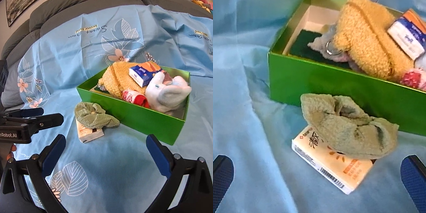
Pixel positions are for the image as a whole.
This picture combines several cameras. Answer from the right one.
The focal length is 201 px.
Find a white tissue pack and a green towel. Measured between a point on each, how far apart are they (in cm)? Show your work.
White tissue pack: at (338, 169), depth ≈ 17.0 cm
Green towel: at (349, 126), depth ≈ 17.2 cm
Offset in the image plane ≈ 3.9 cm
Depth offset = 17.2 - 17.0 = 0.2 cm
Distance = √(offset in the image plane² + depth offset²) = √(3.9² + 0.2²) = 3.9 cm
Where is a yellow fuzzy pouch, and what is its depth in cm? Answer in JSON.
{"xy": [366, 38], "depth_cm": 20.4}
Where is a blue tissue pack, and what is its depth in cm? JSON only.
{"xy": [409, 33], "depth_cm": 21.8}
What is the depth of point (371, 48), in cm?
20.3
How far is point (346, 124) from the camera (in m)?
0.174
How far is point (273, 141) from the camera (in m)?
0.204
